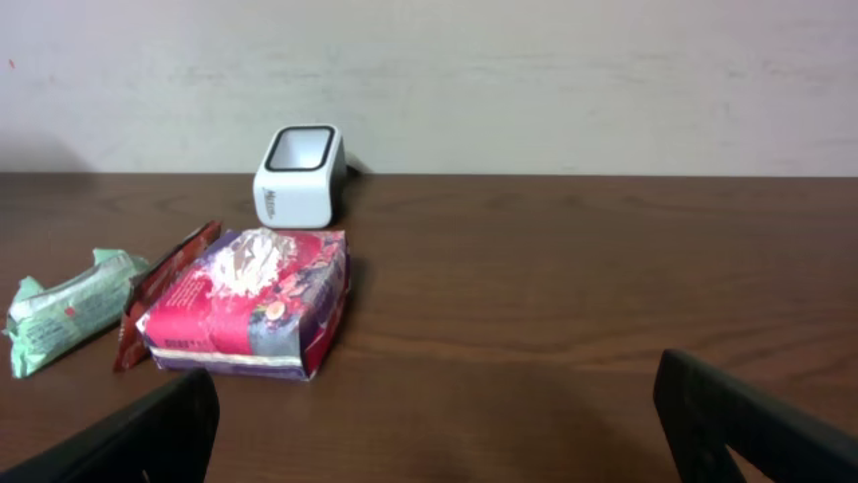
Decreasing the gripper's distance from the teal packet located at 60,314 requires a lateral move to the left.
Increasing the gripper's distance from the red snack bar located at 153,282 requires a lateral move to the right.
